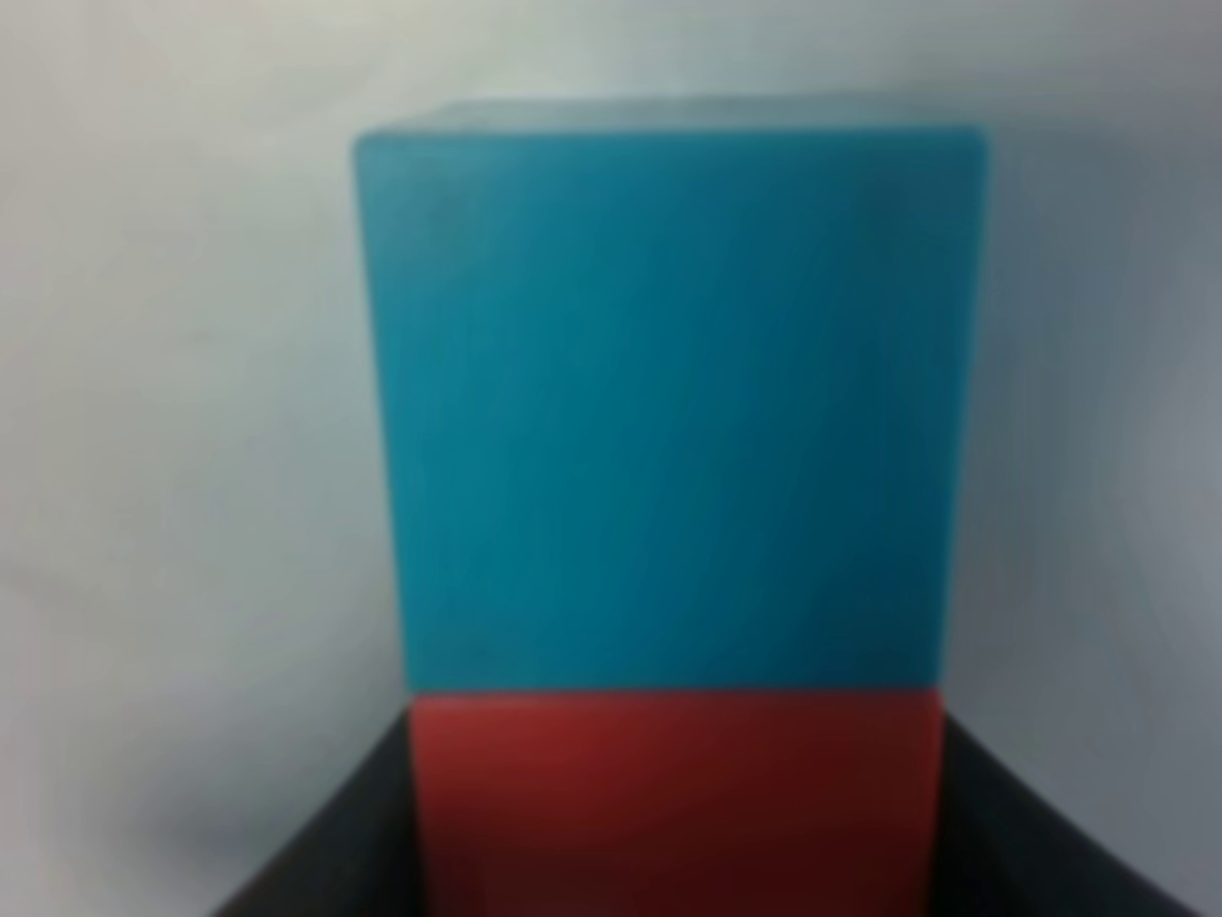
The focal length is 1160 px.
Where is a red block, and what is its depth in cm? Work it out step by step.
Position in the image: (678, 805)
Edge pixels: (415, 802), (936, 802)
Size in the image = 936 - 415 = 521 px
Actual size ≈ 4.6 cm
Distance = focal length · actual size / size in the image = 1160 · 4.6 / 521 = 10.2 cm
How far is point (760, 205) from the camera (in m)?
0.083
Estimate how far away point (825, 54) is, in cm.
11.3
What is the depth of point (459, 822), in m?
0.103
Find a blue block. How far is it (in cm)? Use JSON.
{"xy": [669, 402], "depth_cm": 8.8}
